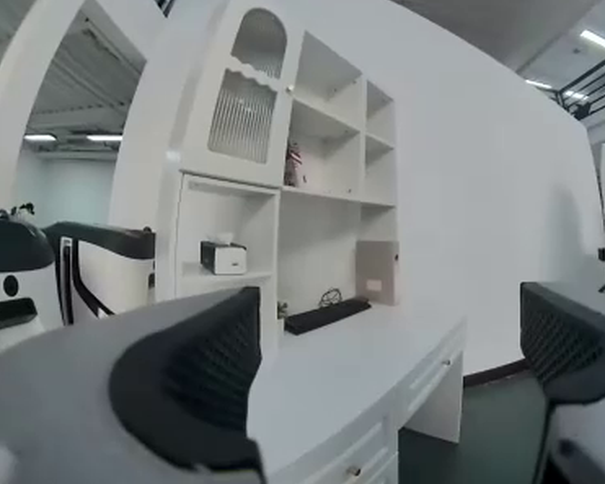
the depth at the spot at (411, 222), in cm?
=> 121.7 centimeters.
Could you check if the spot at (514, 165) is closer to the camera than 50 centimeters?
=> No.
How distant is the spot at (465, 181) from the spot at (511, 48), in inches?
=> 232.7 inches.
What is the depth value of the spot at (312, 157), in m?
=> 1.157 meters.
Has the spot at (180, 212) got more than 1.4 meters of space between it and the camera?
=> No.
